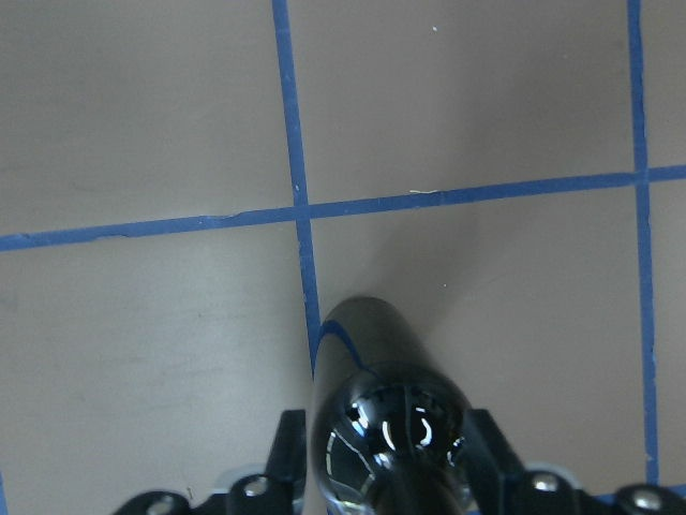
Query: Tell me the distance from the camera to the spot at (44, 86).
1. 301.5 cm
2. 33.2 cm
3. 144.5 cm
4. 69.3 cm
Result: 2
Query: distance between the spot at (506, 335) and the spot at (177, 336)?
1. 6.9 cm
2. 15.6 cm
3. 23.6 cm
4. 10.4 cm
Result: 3
Query: Distance between the spot at (308, 340) and the spot at (44, 86) please
1. 40.4 cm
2. 24.9 cm
Result: 2
Query: From this vantage point, how far off is the spot at (177, 336)?
1. 55.1 cm
2. 35.1 cm
Result: 2
Query: What's the camera's distance to the spot at (506, 335)?
1. 17.6 cm
2. 8.6 cm
3. 35.9 cm
Result: 3
Query: depth of the spot at (490, 141)
1. 34.5 cm
2. 16.1 cm
3. 7.5 cm
Result: 1
Query: The spot at (308, 340) — depth?
1. 3.6 cm
2. 16.5 cm
3. 7.6 cm
4. 35.4 cm
Result: 4
